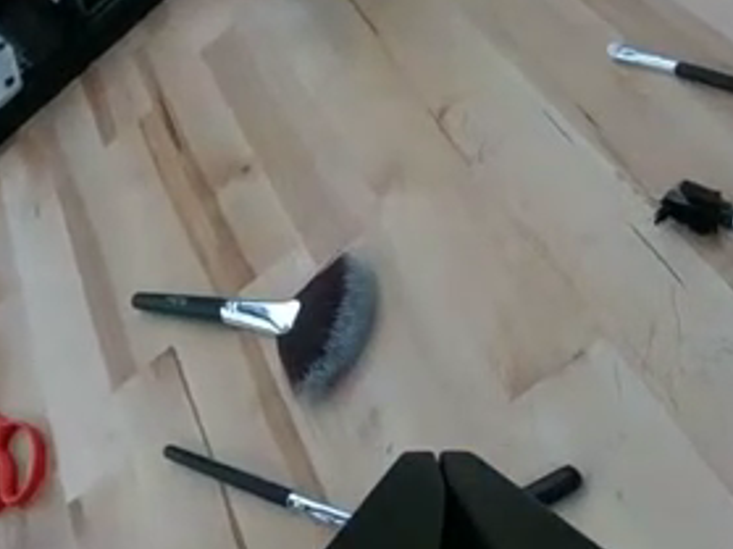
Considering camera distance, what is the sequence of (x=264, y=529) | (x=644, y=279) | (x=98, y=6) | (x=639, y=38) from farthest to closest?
1. (x=98, y=6)
2. (x=639, y=38)
3. (x=264, y=529)
4. (x=644, y=279)

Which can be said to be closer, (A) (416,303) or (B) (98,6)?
(A) (416,303)

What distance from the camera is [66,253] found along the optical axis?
529mm

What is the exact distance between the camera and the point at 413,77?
450mm

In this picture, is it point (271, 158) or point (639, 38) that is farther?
point (271, 158)

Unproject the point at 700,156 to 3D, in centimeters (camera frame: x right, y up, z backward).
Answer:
(13.4, 4.7, -34.5)

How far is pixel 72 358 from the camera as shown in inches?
18.81

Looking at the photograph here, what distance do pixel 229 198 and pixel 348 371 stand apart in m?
0.147

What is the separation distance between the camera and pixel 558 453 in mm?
313

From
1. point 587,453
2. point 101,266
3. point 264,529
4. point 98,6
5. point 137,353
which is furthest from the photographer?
point 98,6

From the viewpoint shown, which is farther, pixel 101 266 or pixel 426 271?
pixel 101 266

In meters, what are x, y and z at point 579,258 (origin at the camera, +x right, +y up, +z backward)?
(0.087, 0.006, -0.349)

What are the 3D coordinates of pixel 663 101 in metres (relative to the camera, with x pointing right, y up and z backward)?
(0.126, 0.073, -0.366)

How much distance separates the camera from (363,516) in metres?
0.083

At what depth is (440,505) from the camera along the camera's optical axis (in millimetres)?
86

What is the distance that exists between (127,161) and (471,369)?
0.971ft

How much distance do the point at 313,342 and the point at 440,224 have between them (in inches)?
3.13

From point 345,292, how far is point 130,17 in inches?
13.39

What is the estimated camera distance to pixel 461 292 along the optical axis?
1.214 feet

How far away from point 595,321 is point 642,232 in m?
0.042

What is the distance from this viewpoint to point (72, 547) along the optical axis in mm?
410

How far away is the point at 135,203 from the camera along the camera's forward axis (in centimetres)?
51.9

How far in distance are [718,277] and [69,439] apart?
32.9cm
